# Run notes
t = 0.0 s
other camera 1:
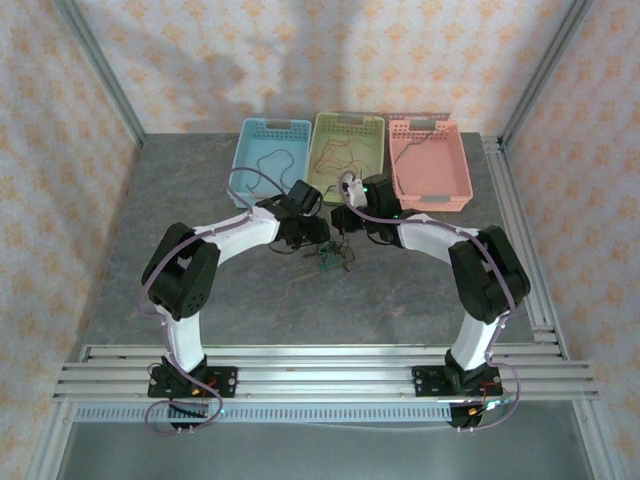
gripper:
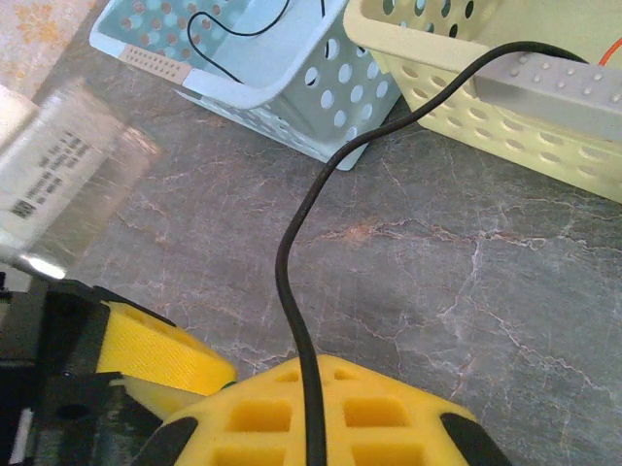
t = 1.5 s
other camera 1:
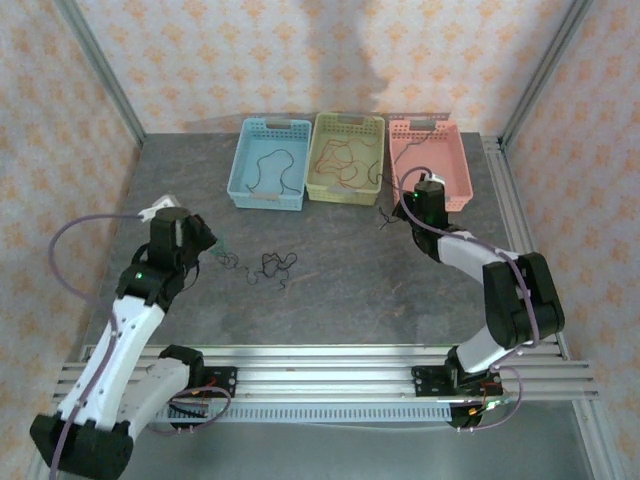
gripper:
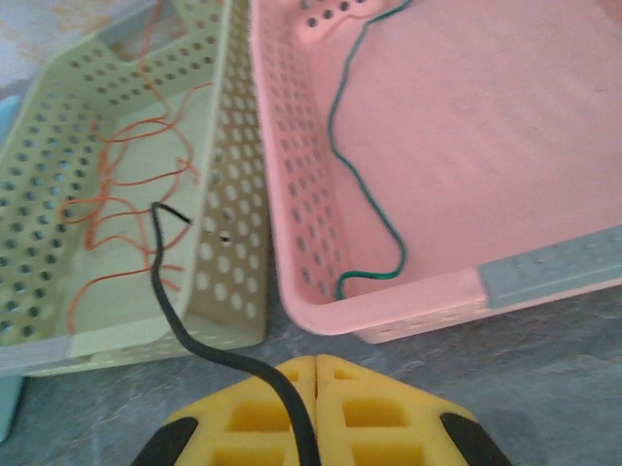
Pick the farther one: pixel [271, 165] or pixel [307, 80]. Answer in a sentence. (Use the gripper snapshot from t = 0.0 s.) It would be pixel [271, 165].
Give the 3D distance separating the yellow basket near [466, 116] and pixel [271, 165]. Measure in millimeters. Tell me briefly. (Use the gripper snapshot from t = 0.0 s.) Around 133 mm.
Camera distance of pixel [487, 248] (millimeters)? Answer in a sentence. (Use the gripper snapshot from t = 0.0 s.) The camera is 172 mm from pixel [487, 248].
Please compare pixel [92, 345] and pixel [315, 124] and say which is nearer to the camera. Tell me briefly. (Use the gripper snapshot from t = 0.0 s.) Pixel [92, 345], by the look of it.
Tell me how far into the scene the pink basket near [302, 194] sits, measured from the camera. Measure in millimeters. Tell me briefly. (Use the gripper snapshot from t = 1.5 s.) Close to 185 mm.
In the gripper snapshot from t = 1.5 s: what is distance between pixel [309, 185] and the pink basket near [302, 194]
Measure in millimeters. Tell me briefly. About 18 mm.
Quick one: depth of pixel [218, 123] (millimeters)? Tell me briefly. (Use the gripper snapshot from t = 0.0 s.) Estimated at 298 mm.
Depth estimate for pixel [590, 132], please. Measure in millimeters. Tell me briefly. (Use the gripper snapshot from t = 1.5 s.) Close to 203 mm.
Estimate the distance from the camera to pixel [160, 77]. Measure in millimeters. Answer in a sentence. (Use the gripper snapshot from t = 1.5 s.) The camera is 371 mm from pixel [160, 77].
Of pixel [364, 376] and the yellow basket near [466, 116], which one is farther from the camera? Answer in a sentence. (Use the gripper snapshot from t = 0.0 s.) The yellow basket near [466, 116] sits farther back.
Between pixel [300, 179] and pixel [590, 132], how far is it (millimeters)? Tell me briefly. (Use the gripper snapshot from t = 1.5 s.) Around 158 mm, point to point.
